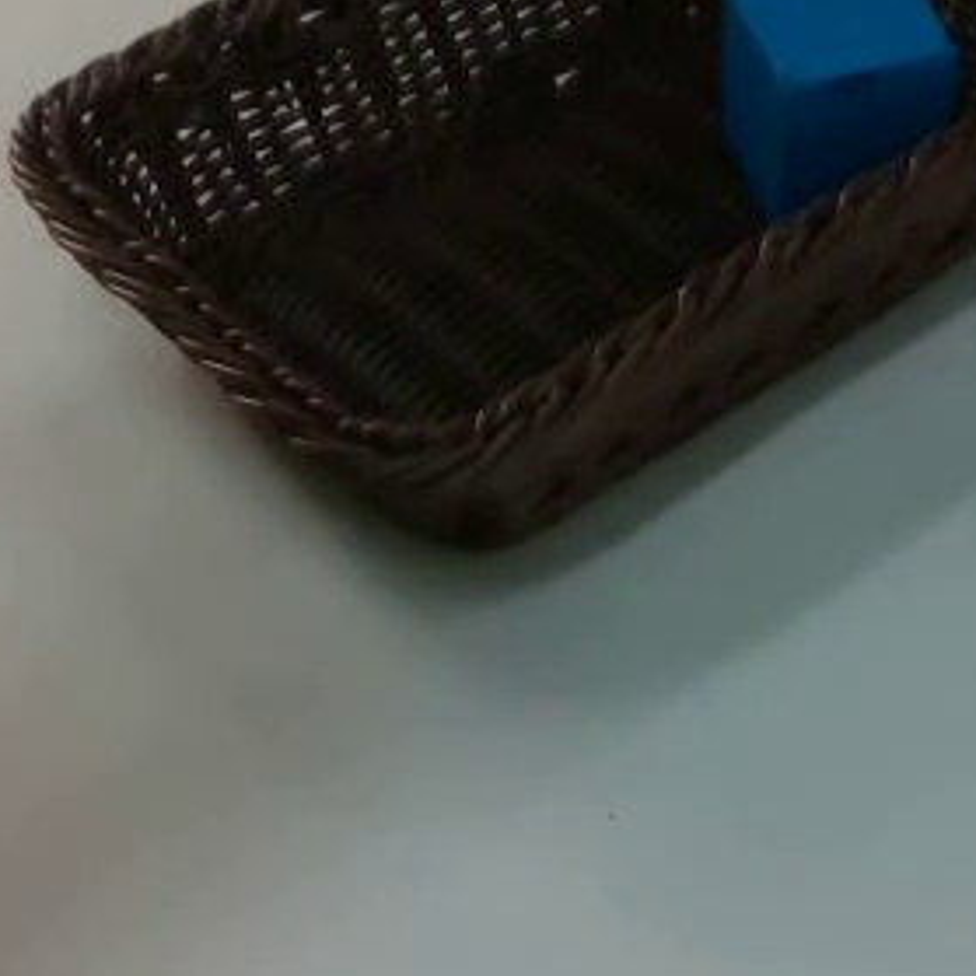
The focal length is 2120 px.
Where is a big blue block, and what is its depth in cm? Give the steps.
Pixel: (841, 71)
Edges: (725, 116), (929, 8)
Size in the image = √((929 − 725)² + (116 − 8)²) = 231 px
Physical size ≈ 6.4 cm
Distance from the camera = focal length × physical size ÷ size in the image = 2120 × 6.4 ÷ 231 = 58.7 cm
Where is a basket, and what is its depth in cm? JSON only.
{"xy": [421, 194], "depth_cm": 62.6}
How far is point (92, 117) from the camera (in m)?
0.57
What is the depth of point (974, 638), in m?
0.51
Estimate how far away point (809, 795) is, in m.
0.48
